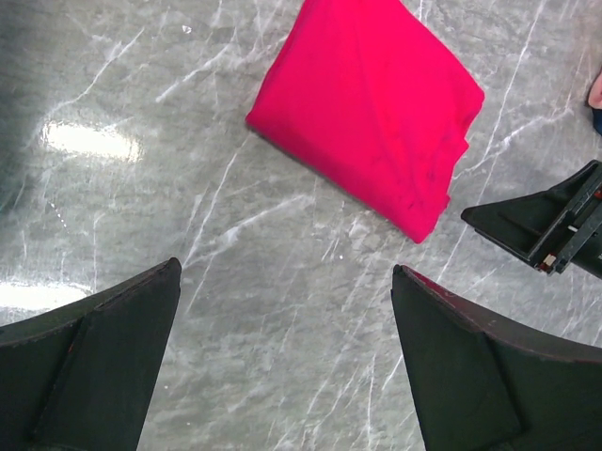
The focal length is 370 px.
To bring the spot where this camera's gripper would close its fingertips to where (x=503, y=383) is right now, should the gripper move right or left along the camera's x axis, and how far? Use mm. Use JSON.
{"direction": "right", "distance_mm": 44}

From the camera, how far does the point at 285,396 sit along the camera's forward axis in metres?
0.38

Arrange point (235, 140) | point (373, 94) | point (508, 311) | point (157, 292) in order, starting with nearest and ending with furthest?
1. point (157, 292)
2. point (235, 140)
3. point (373, 94)
4. point (508, 311)

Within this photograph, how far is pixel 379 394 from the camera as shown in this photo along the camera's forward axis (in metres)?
0.43

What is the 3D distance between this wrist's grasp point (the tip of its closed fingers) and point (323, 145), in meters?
0.20

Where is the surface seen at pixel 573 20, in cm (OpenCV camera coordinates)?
(38.4, -29.2, 51.2)

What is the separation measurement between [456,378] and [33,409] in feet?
0.30

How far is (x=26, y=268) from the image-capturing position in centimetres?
27.8

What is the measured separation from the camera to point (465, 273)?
47.3 centimetres

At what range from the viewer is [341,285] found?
39.7cm

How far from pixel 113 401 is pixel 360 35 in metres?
0.35

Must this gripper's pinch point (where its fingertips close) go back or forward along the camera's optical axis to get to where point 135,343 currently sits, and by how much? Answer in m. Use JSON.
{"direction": "back", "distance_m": 0.039}

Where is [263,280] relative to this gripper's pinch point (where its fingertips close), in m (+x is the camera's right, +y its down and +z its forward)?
(-0.029, 0.034, 0.210)

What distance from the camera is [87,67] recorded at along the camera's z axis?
28.1 centimetres

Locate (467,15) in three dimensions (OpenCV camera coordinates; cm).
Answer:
(19.9, -25.3, 43.3)

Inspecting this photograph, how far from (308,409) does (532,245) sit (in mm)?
278

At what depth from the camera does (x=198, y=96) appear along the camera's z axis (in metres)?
0.32

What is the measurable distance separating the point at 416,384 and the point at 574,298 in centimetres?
61.5

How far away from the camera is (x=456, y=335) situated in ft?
0.29

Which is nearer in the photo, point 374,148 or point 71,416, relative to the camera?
point 71,416

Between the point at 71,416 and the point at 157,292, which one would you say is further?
the point at 157,292

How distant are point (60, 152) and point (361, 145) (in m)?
0.25

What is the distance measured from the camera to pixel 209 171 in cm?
32.8

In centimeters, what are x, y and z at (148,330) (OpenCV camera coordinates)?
(-4.9, 3.3, 11.9)

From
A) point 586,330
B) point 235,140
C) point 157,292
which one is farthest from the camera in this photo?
point 586,330

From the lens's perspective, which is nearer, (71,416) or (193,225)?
(71,416)

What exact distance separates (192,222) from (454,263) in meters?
0.33
